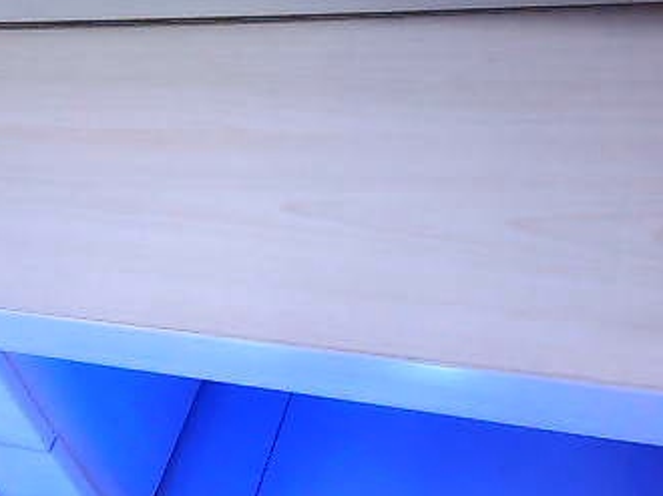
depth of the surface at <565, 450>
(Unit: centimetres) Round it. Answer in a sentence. The surface at <565, 450> lies at roughly 105 centimetres from the camera.
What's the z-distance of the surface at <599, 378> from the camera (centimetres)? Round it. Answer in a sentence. In this image, the depth of the surface at <599, 378> is roughly 25 centimetres.
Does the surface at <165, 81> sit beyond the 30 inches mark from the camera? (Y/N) N
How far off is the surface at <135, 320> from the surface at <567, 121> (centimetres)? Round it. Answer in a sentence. The real-world distance between the surface at <567, 121> and the surface at <135, 320> is approximately 16 centimetres.
